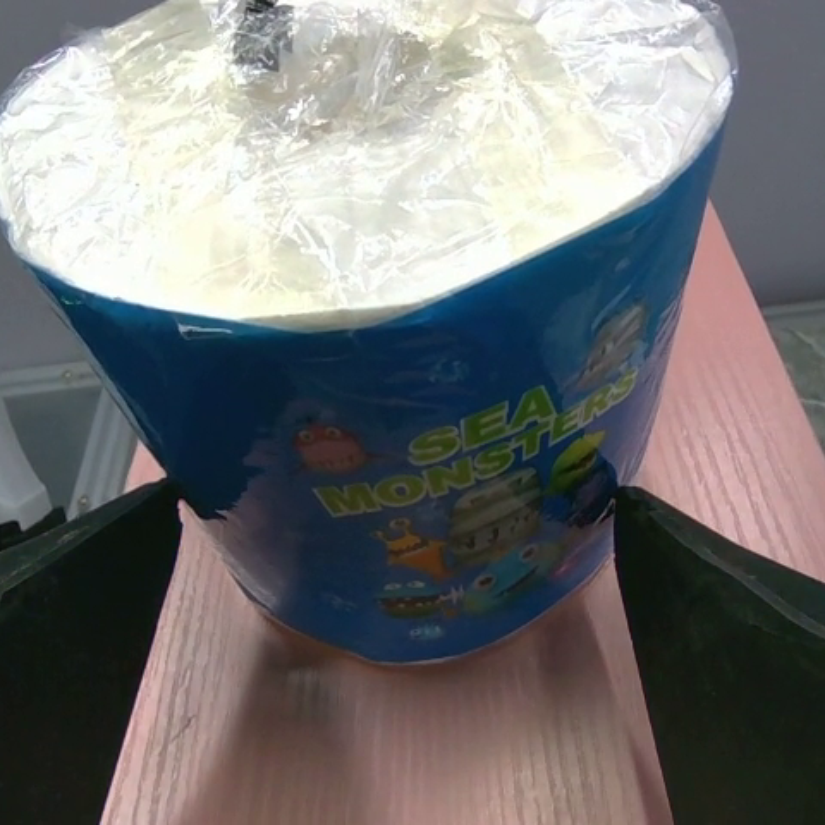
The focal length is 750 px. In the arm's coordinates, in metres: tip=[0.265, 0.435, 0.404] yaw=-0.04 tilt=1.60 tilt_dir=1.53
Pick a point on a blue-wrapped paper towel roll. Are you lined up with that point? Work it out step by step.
Blue-wrapped paper towel roll: at (348, 198)
Going straight down, the gripper lands at: (390, 502)
Gap right in the image ≈ 0.003 m
Gap up in the image ≈ -0.005 m, ignoring height (the point only appears above the landing spot because of the viewpoint)
Image right, in the arm's axes = (cos(yaw), sin(yaw)) = (cos(-0.04), sin(-0.04)) = (0.999, -0.040)
Image up, in the arm's axes = (-sin(yaw), cos(yaw)) = (0.040, 0.999)
Move = gap right × image right + gap up × image up = 0.003 × (0.999, -0.040) + (-0.005) × (0.040, 0.999) = (0.003, -0.005) m
New position = tip + move = (0.265, 0.435) + (0.003, -0.005) = (0.268, 0.430) m
Distance to move = √(0.003² + (-0.005)²) = 0.006 m
Lined up (within 0.02 m)? 0.006 < 0.02, so yes
